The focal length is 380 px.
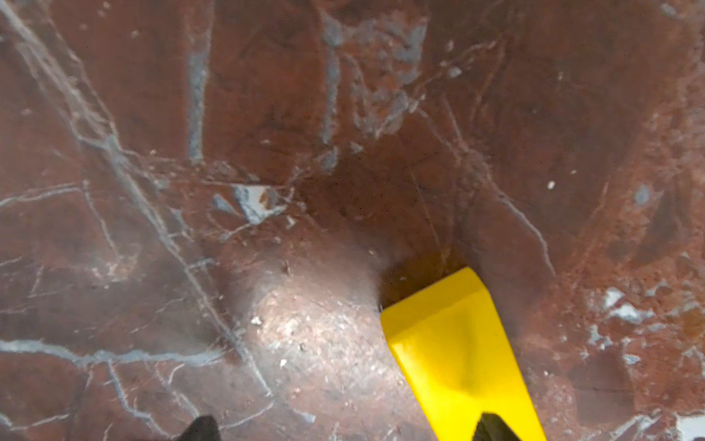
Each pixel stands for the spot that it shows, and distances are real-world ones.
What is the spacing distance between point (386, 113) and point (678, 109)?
7.7 cm

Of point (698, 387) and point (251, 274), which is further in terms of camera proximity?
point (698, 387)

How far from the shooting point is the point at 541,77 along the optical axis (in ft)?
0.307

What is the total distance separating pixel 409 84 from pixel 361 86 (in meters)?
0.012

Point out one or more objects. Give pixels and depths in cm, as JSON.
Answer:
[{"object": "yellow brick", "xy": [454, 352], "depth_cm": 10.1}]

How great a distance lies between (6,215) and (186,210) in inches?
1.68

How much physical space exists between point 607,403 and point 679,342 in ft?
0.097

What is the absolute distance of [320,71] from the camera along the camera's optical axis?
88 millimetres

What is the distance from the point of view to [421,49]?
89mm

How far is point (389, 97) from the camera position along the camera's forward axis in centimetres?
9.2

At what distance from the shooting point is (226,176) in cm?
9.4

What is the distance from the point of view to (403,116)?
0.306 feet

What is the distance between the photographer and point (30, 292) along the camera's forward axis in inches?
3.90

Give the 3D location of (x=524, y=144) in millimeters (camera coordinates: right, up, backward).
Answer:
(44, 18, -99)

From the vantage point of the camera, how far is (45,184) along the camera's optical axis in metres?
0.090

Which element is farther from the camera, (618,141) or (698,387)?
(698,387)

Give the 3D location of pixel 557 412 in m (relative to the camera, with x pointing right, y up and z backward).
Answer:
(0.070, -0.061, -0.131)

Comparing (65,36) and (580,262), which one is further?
(580,262)
